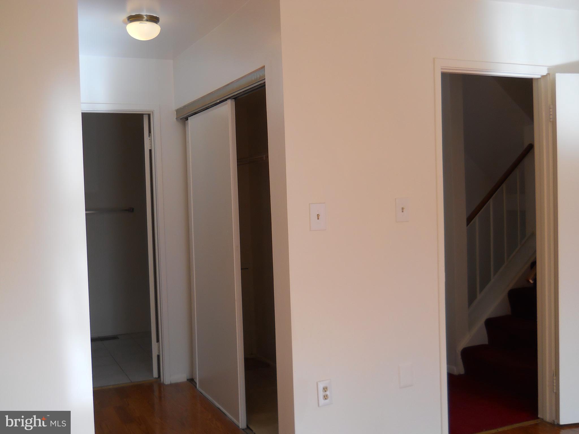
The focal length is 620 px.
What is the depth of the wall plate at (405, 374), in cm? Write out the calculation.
Edge pixels: (405, 363), (406, 387)
Physical size ≈ 12.7 cm
Apparent size = √((406 − 405)² + (387 − 363)²) = 24 px
Depth = focal length × physical size / apparent size = 620 × 12.7 / 24 = 328.1 cm
